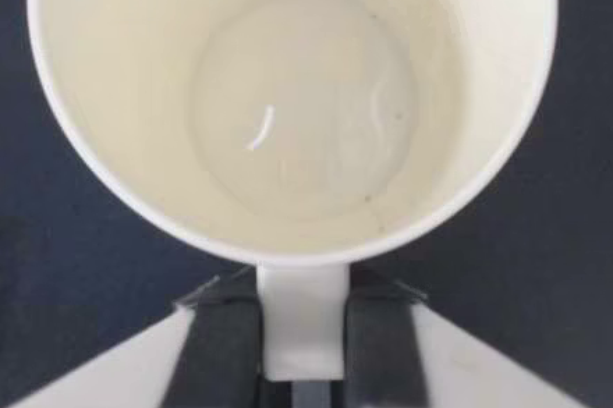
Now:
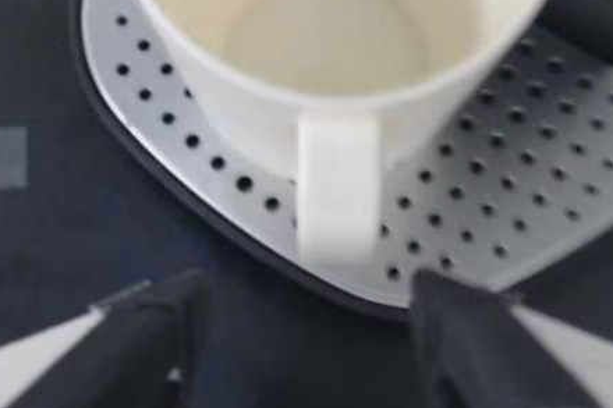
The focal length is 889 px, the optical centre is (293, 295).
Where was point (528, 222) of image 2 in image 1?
out of view
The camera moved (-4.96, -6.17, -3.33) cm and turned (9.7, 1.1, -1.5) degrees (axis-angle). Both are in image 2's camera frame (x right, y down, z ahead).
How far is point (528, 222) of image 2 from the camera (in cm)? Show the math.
Same point in image 1: out of view, so can't triangulate
Estimated depth ≈ 23.2 cm
